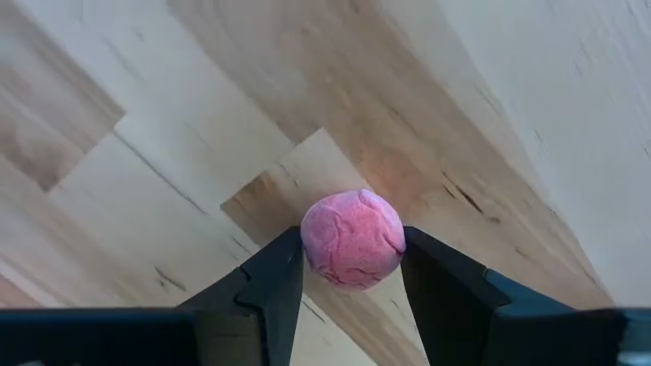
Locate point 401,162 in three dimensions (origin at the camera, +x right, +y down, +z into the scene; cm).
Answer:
(2.3, -0.8, 10.3)

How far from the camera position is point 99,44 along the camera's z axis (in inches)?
3.65

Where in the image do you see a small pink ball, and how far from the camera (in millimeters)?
(353, 236), 94 millimeters

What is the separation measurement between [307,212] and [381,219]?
0.074 feet

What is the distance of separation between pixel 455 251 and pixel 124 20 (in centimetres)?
11.0

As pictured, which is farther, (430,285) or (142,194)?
(142,194)

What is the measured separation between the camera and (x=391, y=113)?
98 mm

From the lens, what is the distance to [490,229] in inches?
4.36

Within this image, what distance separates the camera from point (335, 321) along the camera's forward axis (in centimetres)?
12.8

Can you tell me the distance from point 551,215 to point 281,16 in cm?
10.5

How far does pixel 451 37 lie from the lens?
8.9 cm

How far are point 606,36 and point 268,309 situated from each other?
11.0 cm

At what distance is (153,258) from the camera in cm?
12.0

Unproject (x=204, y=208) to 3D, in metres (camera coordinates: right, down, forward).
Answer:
(-0.042, 0.008, 0.112)

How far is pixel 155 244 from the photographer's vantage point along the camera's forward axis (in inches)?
4.63

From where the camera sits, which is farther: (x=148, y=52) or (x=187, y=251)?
(x=187, y=251)

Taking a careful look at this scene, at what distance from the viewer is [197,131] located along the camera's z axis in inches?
4.00

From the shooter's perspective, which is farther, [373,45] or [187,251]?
[187,251]
